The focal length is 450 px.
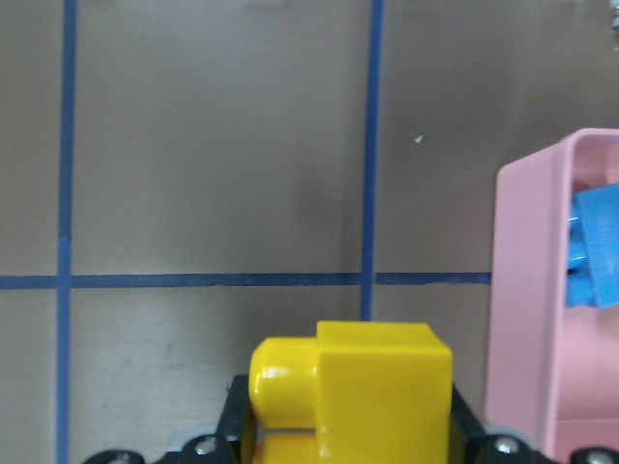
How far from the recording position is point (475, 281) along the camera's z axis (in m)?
0.38

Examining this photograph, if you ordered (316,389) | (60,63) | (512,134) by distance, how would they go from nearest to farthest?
(316,389)
(60,63)
(512,134)

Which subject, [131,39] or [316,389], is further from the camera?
[131,39]

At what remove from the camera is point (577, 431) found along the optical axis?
375 millimetres

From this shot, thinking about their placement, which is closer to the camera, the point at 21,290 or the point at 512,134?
the point at 21,290

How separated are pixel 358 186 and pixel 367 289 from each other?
86mm

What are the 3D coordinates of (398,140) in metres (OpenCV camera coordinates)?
(0.072, -0.077, 0.372)

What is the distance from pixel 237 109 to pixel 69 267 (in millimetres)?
181

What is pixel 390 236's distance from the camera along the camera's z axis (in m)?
0.37

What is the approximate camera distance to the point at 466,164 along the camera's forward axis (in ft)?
1.24

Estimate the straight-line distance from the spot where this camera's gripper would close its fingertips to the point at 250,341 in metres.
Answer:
0.22

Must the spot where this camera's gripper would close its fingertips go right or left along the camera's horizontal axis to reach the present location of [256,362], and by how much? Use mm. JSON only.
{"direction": "left", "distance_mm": 29}

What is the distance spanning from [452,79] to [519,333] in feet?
0.69

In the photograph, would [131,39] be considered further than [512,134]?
No

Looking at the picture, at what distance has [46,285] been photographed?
1.146 feet

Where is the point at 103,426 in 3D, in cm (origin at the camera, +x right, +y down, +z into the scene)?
(-16.6, 15.4, 35.7)

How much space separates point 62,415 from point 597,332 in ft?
1.48

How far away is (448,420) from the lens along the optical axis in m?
0.13

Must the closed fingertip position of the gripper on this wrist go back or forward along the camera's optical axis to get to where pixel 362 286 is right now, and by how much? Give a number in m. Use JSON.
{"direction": "forward", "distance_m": 0.213}

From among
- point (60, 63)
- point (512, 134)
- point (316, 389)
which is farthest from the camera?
point (512, 134)

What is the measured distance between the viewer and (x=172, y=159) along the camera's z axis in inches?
14.00

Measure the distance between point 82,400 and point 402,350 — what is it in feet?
1.06

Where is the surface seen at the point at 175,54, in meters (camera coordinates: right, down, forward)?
(-0.108, -0.142, 0.353)

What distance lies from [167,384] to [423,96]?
1.033 ft

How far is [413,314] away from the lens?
378 mm

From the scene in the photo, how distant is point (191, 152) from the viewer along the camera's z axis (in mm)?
357

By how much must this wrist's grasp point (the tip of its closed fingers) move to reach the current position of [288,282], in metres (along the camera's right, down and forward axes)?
(-0.032, -0.017, 0.207)
